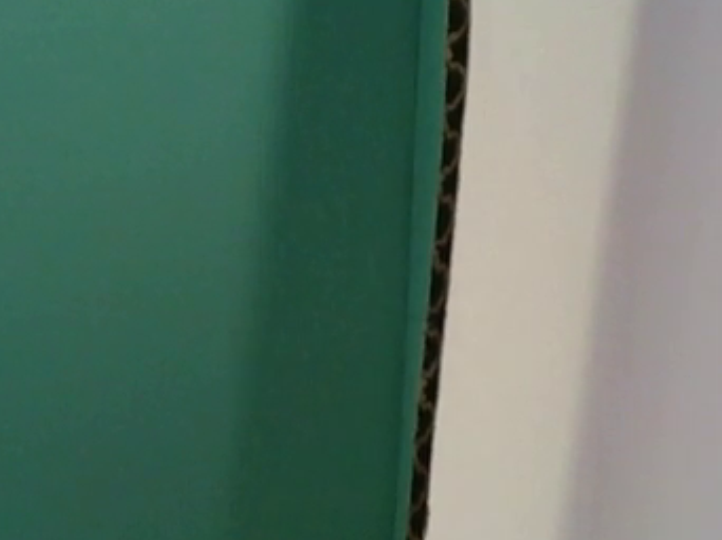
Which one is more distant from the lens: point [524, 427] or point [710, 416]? Point [710, 416] is more distant.
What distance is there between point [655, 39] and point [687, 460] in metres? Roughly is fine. Approximately 0.24 meters.
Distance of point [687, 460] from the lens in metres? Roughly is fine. That's 0.43 meters.
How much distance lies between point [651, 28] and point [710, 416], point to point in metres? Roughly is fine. Approximately 0.22 meters.
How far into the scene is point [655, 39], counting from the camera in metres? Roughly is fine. Point [655, 39] sits about 0.47 meters away.
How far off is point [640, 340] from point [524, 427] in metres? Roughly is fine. It's about 0.14 meters.
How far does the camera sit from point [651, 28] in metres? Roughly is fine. It's about 0.47 meters away.
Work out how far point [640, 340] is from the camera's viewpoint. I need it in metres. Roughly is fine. 0.46 meters or so.
